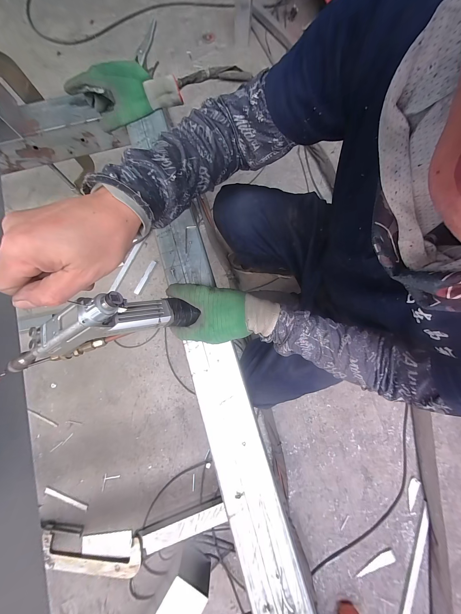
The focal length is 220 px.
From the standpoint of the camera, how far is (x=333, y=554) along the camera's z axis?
29.81 inches

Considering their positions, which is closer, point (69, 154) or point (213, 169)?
point (213, 169)

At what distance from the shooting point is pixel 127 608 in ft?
2.494

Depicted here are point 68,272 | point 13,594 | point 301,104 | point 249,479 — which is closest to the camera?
point 68,272

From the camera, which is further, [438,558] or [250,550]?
[438,558]

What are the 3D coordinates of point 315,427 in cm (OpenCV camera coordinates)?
(30.3, 41.6, 79.2)

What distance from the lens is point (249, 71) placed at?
0.995m

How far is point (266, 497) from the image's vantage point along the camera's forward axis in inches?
13.74

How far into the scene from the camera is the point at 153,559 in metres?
0.758

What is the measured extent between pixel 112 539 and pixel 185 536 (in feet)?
0.804

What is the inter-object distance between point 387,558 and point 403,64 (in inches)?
47.77

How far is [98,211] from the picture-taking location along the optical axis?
0.180 m

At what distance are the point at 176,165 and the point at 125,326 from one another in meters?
0.193

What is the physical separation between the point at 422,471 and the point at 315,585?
1.640 ft

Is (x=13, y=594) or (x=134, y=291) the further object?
(x=134, y=291)

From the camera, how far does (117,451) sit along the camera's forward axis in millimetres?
805

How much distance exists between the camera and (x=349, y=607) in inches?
28.53

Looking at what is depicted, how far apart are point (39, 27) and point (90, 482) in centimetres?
218.0

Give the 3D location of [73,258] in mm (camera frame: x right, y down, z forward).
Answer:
(-125, -41, 178)

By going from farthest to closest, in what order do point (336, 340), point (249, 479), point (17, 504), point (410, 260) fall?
point (17, 504)
point (249, 479)
point (336, 340)
point (410, 260)

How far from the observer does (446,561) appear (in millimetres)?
728

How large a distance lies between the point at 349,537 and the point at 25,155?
1.414 metres

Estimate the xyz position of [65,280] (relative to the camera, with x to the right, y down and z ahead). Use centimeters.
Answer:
(-13.6, -2.5, 18.5)
